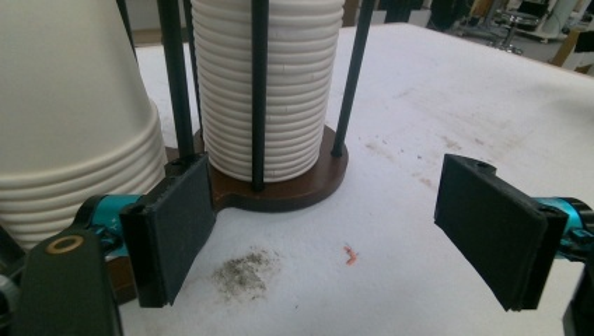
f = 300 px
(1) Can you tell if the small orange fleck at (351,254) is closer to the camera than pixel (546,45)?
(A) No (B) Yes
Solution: (B)
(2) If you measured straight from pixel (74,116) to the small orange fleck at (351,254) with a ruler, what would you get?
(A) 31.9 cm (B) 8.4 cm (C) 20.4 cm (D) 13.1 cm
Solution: (D)
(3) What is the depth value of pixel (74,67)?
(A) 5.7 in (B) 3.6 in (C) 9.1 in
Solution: (B)
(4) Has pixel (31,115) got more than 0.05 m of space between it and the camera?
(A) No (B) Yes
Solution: (B)
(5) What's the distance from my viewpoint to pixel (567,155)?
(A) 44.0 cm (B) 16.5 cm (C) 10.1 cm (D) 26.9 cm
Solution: (D)
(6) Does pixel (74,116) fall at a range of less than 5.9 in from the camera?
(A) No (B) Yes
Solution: (B)
